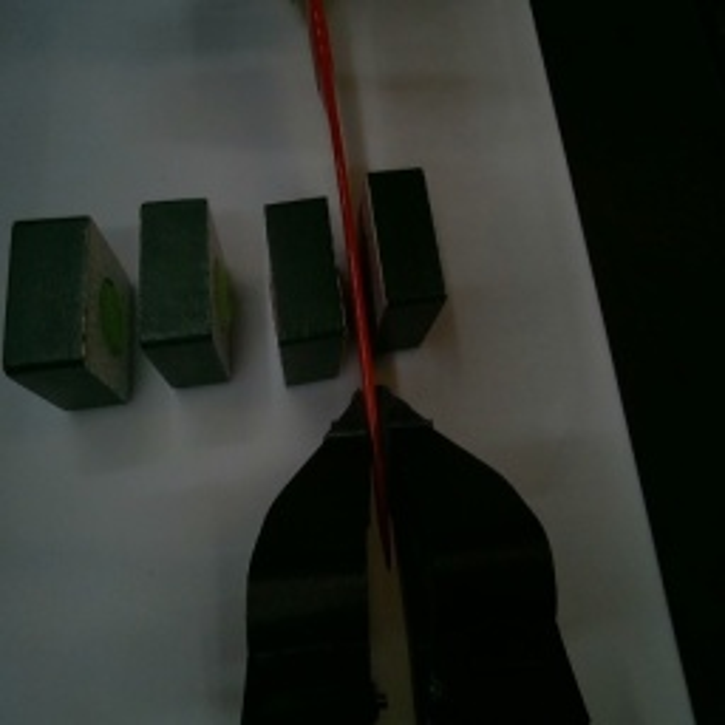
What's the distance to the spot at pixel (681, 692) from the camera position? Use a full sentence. The range from the camera to the spot at pixel (681, 692) is 14.8 cm.
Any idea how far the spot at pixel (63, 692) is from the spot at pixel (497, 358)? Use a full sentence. The 3D distance between the spot at pixel (63, 692) and the spot at pixel (497, 358) comes to 16.6 cm.
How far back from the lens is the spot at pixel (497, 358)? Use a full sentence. The depth at the spot at pixel (497, 358) is 16.8 cm.
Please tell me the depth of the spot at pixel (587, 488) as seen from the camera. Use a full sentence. The range from the camera to the spot at pixel (587, 488) is 16.0 cm.
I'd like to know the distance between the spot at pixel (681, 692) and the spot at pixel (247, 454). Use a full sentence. The Euclidean distance from the spot at pixel (681, 692) to the spot at pixel (247, 454) measures 16.0 cm.
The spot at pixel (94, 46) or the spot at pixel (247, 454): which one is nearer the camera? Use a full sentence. When the spot at pixel (94, 46) and the spot at pixel (247, 454) are compared by distance to the camera, the closer is the spot at pixel (247, 454).
